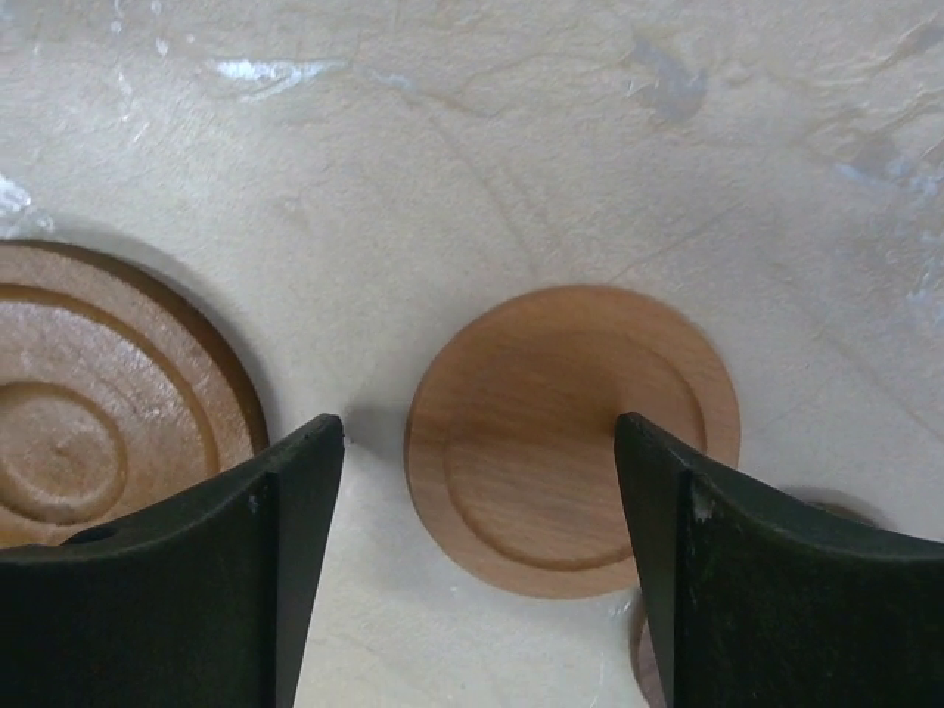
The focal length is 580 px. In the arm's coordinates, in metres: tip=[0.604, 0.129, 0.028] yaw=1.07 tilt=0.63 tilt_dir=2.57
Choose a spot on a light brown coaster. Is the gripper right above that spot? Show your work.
Light brown coaster: at (573, 441)
Where the gripper would land: (476, 418)
Error right in the picture ≈ 0.026 m
Error up in the picture ≈ -0.008 m
Picture right, in the arm's axes = (cos(yaw), sin(yaw)) = (cos(1.07), sin(1.07)) = (0.480, 0.877)
Picture up, in the arm's axes = (-sin(yaw), cos(yaw)) = (-0.877, 0.480)
Move = error right × picture right + error up × picture up = 0.026 × (0.480, 0.877) + (-0.008) × (-0.877, 0.480) = (0.019, 0.019) m
Target = tip + move = (0.604, 0.129) + (0.019, 0.019) = (0.623, 0.148) m
Length of the move = √(0.019² + 0.019²) = 0.027 m
Lined up (within 0.02 m)? 0.027 ≥ 0.02, so no
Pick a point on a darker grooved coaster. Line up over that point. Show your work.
Darker grooved coaster: at (105, 398)
Where the gripper would land: (476, 418)
Error right in the picture ≈ -0.094 m
Error up in the picture ≈ 0.008 m
Picture right, in the arm's axes = (cos(yaw), sin(yaw)) = (cos(1.07), sin(1.07)) = (0.480, 0.877)
Picture up, in the arm's axes = (-sin(yaw), cos(yaw)) = (-0.877, 0.480)
Move = error right × picture right + error up × picture up = -0.094 × (0.480, 0.877) + 0.008 × (-0.877, 0.480) = (-0.052, -0.079) m
Target = tip + move = (0.604, 0.129) + (-0.052, -0.079) = (0.552, 0.050) m
Length of the move = √((-0.052)² + (-0.079)²) = 0.095 m
Lined up to begin with (within 0.02 m)? 0.095 ≥ 0.02, so no
